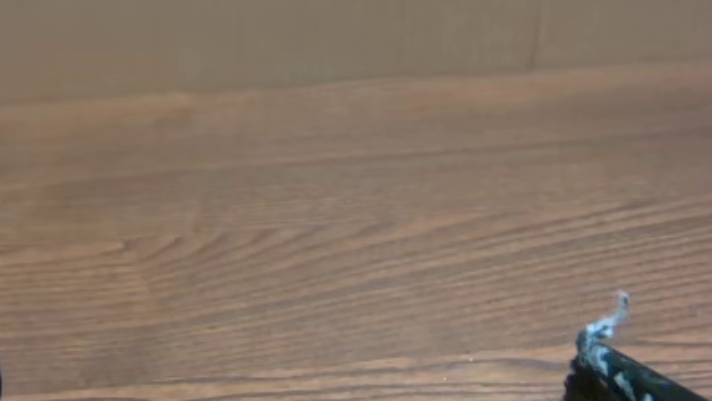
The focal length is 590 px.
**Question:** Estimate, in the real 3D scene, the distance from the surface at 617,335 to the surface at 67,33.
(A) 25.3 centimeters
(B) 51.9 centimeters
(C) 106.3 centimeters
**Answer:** (B)

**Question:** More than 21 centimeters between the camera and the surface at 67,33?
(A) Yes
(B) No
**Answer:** (A)

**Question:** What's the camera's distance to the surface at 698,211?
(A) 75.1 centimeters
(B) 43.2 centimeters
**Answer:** (B)

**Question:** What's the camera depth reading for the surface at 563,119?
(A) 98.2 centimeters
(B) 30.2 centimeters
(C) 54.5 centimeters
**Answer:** (C)

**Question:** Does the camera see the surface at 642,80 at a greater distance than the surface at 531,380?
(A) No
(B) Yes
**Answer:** (B)

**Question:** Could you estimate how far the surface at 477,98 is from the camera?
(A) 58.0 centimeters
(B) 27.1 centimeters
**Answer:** (A)

